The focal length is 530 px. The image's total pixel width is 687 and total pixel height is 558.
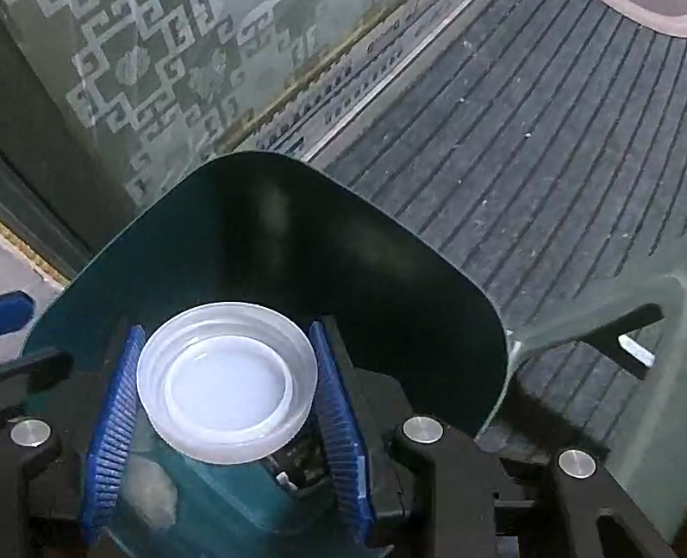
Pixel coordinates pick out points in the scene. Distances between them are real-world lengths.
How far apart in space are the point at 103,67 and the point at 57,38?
4.7 centimetres

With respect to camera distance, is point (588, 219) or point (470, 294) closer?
point (470, 294)

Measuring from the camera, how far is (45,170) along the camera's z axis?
1.001 ft

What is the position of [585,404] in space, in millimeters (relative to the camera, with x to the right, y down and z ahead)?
(277, 146, 543)

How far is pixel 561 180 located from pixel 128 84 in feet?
1.747

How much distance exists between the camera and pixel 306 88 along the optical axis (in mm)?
516

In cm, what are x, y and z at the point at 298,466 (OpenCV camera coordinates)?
(-3.6, 18.2, 49.1)

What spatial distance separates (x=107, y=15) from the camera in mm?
270

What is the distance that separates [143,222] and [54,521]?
25.4 centimetres

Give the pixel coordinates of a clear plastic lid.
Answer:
(225, 389)

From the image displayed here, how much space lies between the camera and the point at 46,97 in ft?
0.889

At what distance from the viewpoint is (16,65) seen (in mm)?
236

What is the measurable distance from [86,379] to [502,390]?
21.9 cm

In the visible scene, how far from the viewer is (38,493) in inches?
2.52

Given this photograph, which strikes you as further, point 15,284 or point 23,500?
point 15,284

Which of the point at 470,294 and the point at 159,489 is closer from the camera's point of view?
the point at 470,294

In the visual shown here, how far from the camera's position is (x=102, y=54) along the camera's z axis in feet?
0.949

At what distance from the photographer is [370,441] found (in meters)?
0.085
